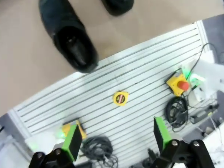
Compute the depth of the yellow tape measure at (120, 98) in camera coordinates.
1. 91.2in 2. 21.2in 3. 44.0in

2. 21.2in

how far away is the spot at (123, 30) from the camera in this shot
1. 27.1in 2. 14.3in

2. 14.3in

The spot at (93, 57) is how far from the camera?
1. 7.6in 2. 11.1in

2. 11.1in

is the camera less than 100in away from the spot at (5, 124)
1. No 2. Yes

2. Yes

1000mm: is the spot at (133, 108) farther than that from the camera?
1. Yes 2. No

2. No

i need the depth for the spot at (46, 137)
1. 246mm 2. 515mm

2. 515mm

